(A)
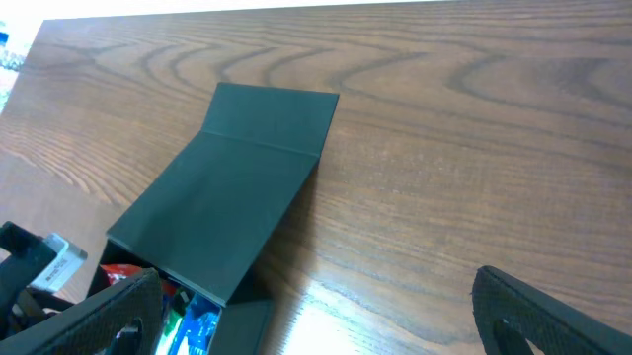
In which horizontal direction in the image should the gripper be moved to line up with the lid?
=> left
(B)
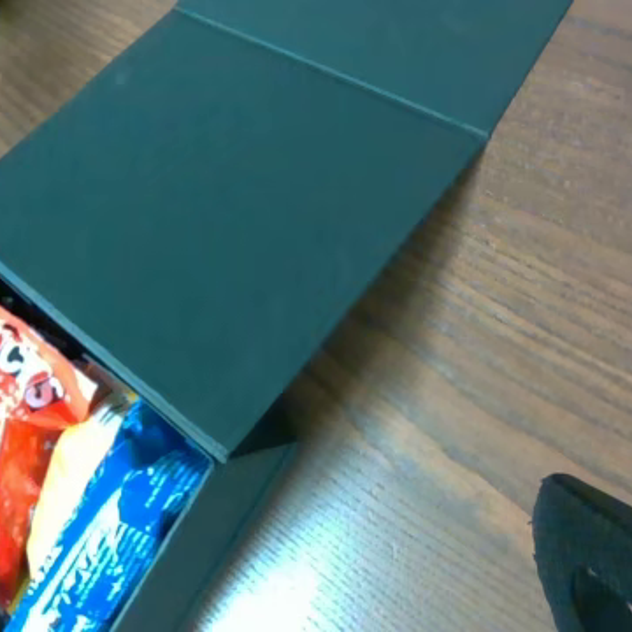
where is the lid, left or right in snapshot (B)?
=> left
